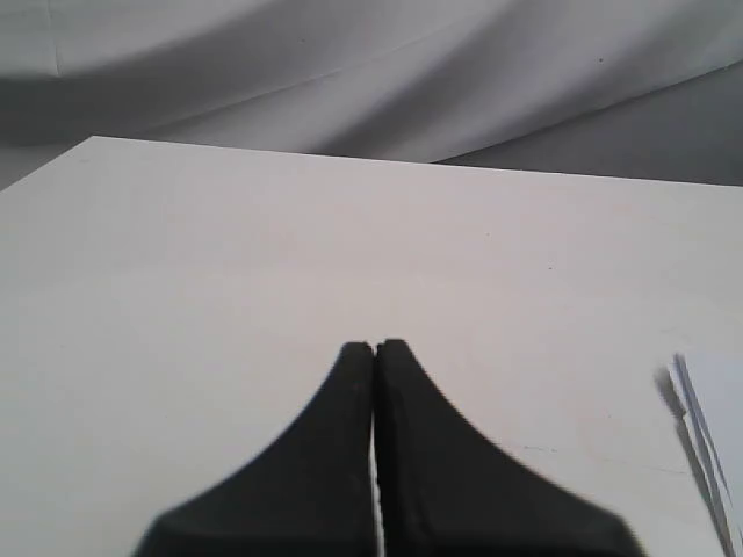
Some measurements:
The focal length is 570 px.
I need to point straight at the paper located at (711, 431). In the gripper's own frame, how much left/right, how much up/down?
195mm right / 141mm down
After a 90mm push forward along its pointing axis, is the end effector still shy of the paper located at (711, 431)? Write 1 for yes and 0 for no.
1
